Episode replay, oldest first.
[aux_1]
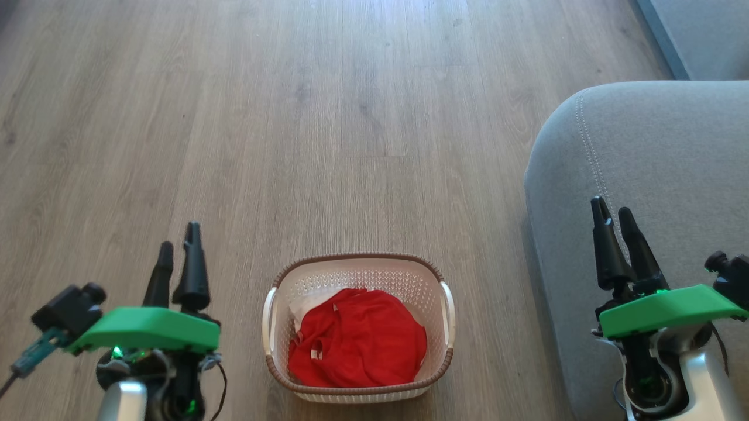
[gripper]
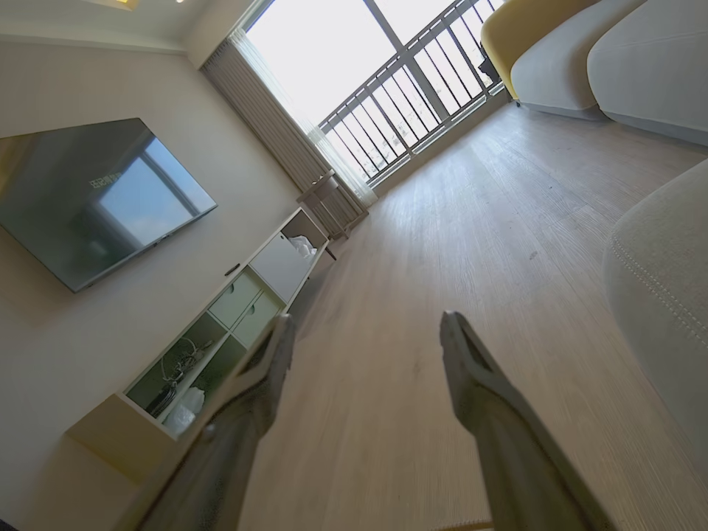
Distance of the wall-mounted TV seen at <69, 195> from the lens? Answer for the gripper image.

1.6 m.

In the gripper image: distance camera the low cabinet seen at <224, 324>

1.6 m.

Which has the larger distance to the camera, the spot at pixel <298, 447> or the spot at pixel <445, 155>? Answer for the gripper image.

The spot at pixel <445, 155>.

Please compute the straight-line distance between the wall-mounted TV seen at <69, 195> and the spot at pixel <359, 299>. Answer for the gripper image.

1.4 m.

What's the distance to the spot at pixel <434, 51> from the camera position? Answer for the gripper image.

3.1 m.

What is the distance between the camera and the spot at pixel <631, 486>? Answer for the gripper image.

0.5 m.

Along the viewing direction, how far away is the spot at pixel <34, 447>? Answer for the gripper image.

1.2 m.

